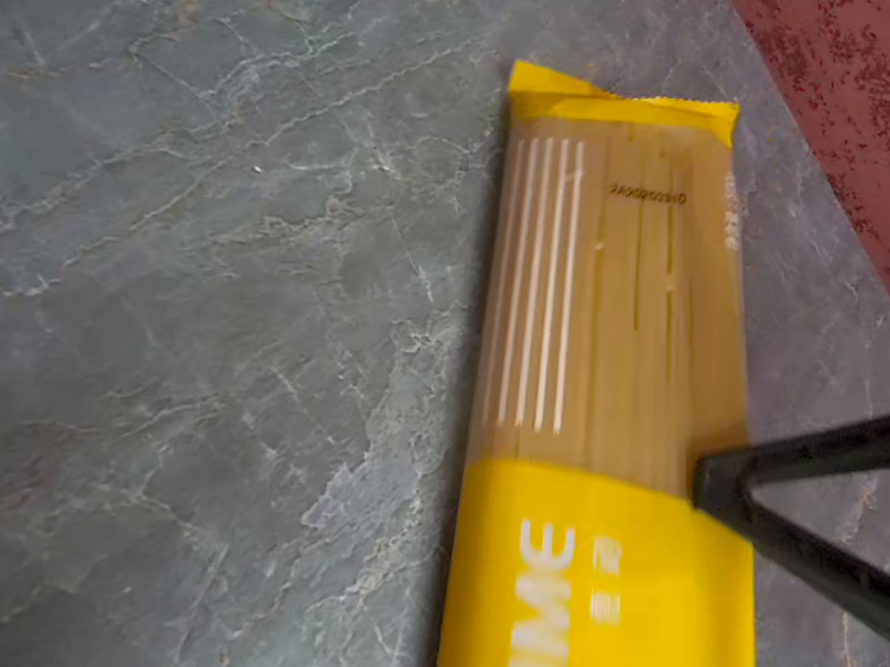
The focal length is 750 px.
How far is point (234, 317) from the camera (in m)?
0.20
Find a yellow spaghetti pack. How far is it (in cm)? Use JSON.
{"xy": [596, 638], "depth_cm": 19.7}
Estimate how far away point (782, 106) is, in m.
0.46
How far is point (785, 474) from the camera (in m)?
0.21
